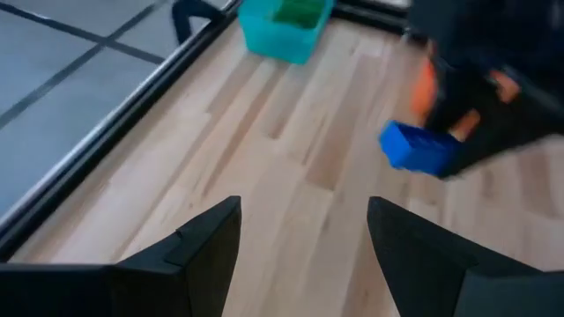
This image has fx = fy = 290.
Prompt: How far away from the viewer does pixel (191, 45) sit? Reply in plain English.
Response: From the viewpoint of this photo, pixel (191, 45) is 46.3 centimeters away.

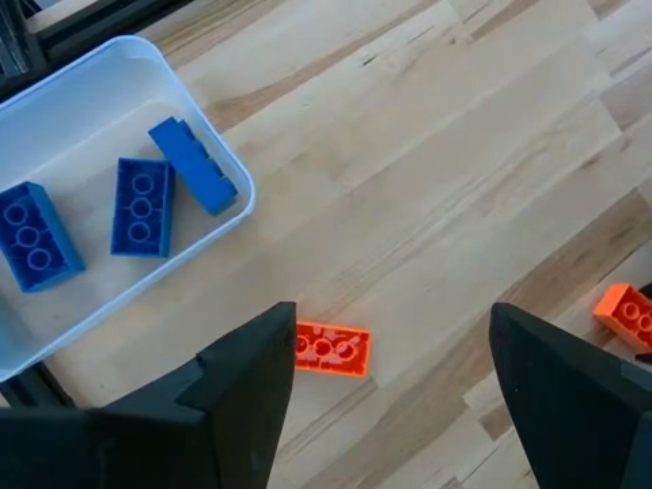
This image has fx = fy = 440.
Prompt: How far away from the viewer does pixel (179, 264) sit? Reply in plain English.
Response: From the viewpoint of this photo, pixel (179, 264) is 31.6 centimeters away.

